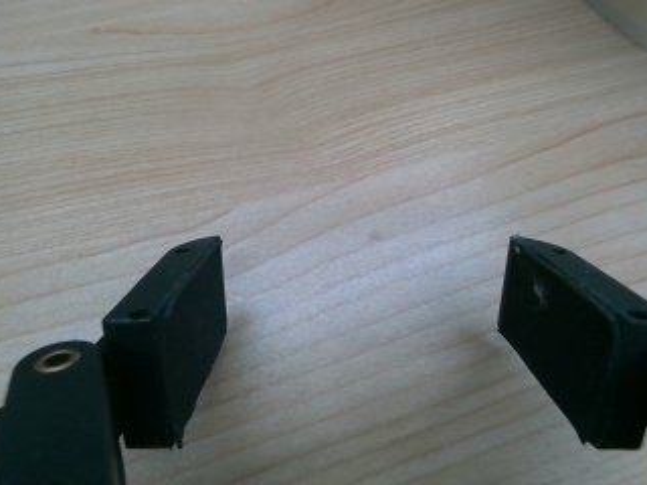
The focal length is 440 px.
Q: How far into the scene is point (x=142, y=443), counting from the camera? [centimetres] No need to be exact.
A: 7 centimetres
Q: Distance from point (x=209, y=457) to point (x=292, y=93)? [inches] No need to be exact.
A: 4 inches
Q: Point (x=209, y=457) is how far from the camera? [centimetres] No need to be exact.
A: 9 centimetres
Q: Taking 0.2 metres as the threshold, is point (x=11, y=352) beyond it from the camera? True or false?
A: False
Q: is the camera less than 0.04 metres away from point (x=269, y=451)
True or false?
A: False
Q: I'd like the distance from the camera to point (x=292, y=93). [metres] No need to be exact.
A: 0.15 metres
